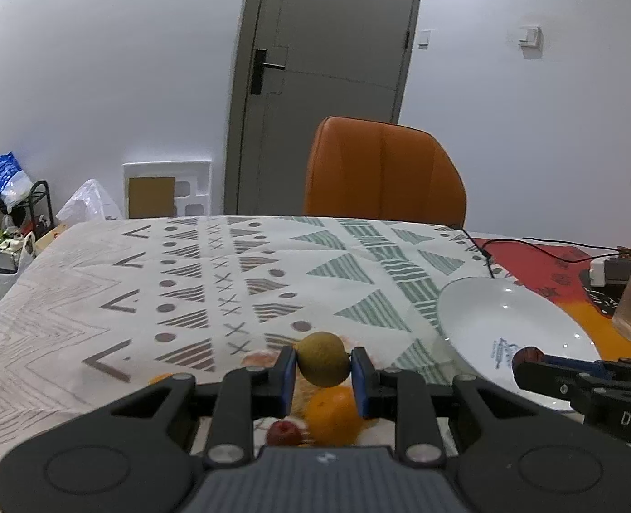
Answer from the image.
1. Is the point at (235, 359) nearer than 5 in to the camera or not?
No.
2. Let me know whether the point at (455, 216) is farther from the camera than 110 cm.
No.
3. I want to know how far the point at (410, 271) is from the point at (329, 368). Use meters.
0.320
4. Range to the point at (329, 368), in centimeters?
13.8
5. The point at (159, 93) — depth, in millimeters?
1350
